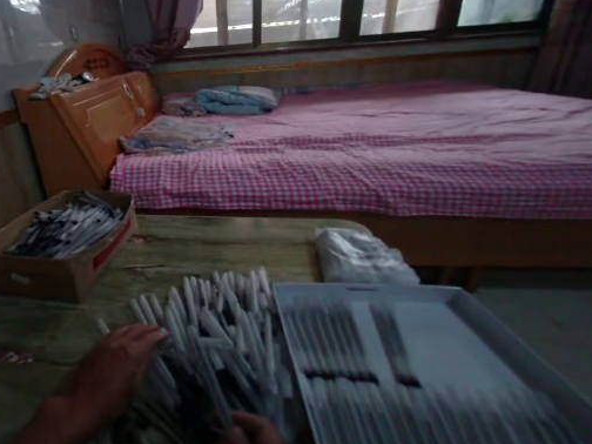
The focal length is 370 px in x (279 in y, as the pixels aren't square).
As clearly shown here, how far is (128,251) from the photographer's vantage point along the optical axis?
0.704 metres

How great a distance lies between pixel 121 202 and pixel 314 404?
19.42 inches

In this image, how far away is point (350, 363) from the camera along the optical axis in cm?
54.7

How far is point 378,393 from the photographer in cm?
51.7

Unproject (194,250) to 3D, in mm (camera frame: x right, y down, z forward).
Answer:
(-188, 79, 737)

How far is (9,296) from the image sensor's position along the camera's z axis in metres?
0.549

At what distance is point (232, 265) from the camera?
0.700 meters

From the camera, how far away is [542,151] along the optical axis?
4.265 ft

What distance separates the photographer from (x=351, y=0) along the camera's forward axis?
2.294 metres

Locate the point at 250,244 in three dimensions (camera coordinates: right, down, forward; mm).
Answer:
(-87, 59, 777)

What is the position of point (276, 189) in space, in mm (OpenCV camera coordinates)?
(-48, -111, 1059)

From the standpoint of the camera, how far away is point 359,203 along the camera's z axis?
3.644ft

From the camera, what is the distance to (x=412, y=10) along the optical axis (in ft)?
15.957
